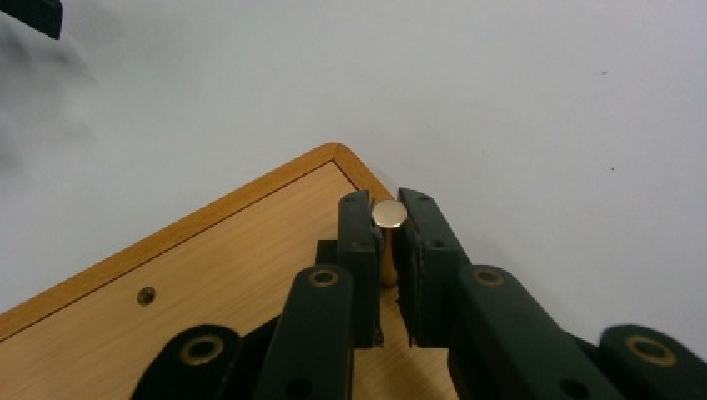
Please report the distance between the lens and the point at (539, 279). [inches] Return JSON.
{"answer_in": 5.3}
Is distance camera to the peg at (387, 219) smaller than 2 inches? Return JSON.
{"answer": false}
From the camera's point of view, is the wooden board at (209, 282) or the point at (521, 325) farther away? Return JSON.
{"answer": "wooden board at (209, 282)"}
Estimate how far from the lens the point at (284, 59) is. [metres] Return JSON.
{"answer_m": 0.205}
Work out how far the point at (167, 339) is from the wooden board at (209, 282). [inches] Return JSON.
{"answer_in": 1.0}
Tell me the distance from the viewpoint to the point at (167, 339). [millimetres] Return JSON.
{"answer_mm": 90}
